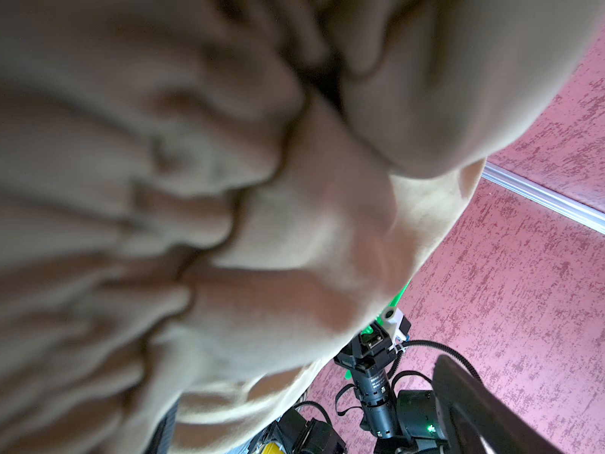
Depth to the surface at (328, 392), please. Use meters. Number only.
0.840

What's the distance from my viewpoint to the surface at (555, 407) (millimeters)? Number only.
655

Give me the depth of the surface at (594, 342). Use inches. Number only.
25.4

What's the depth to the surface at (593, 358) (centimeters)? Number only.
64.3

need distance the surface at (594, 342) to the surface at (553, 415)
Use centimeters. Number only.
20.7

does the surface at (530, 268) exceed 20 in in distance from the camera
Yes

